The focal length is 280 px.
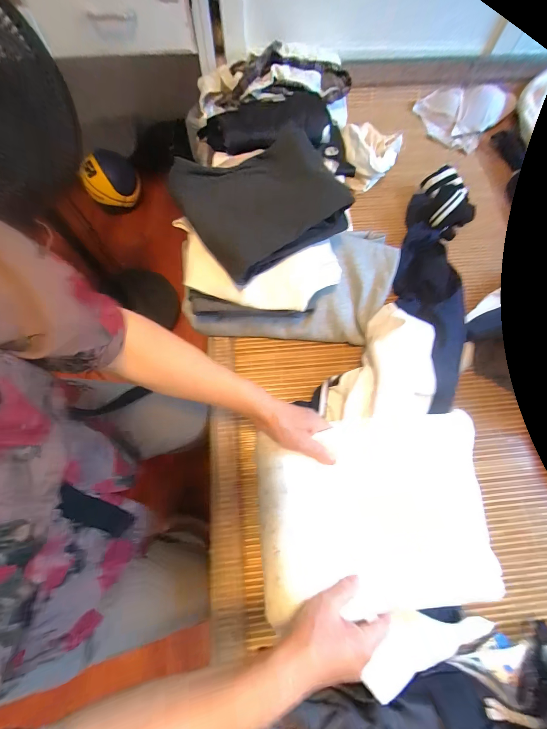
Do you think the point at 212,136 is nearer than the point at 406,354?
No

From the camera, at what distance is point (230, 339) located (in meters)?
0.580

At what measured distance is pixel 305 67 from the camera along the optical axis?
64.0 cm

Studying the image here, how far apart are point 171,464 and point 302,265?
1.976 ft

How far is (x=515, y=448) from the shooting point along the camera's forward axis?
1.736ft

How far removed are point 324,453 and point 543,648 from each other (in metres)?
0.425

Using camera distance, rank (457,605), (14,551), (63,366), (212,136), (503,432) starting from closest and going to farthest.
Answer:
(14,551) < (63,366) < (457,605) < (503,432) < (212,136)

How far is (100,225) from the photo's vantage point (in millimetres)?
1340

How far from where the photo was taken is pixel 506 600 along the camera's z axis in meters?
0.451

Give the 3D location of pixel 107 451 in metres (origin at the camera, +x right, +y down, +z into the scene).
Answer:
(-0.237, 0.124, 0.406)

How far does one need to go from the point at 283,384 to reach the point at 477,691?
0.492 m

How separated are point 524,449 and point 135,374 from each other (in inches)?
26.60

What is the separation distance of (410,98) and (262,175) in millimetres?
663

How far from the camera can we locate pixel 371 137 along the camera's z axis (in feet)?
2.211

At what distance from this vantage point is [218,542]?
1.521 feet

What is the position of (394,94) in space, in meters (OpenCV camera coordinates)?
(0.327, -0.732, 0.771)

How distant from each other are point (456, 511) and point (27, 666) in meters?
0.587

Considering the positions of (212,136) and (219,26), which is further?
(219,26)

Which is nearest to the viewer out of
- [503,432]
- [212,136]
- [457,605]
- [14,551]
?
[14,551]

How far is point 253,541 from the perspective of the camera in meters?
0.467

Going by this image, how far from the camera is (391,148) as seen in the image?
67.6cm

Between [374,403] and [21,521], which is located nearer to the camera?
[21,521]

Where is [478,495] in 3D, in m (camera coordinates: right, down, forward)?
(0.354, 0.226, 0.493)
